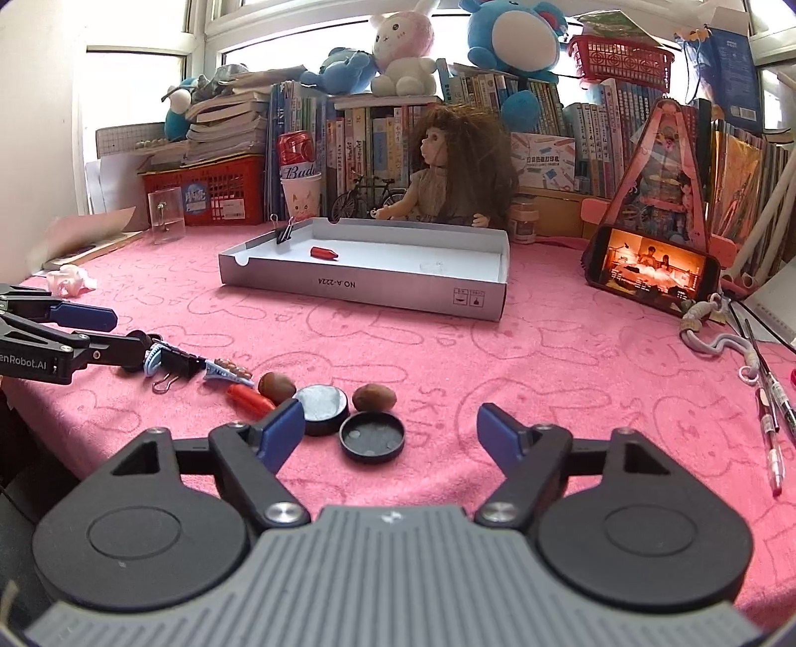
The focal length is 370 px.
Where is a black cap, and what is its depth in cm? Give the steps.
Location: (371, 436)
Opposite edges: (339, 437), (404, 437)
Size in pixels = 404 - 339 = 65 px
Physical size ≈ 3.4 cm
Depth = focal length · physical size / size in pixels = 370 · 3.4 / 65 = 19.4 cm
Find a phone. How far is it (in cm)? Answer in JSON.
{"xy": [653, 272], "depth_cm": 35.3}
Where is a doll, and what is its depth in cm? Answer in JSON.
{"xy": [465, 182], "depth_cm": 51.5}
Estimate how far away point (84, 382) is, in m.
0.212
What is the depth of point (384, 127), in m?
0.663
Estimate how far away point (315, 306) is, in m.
0.338
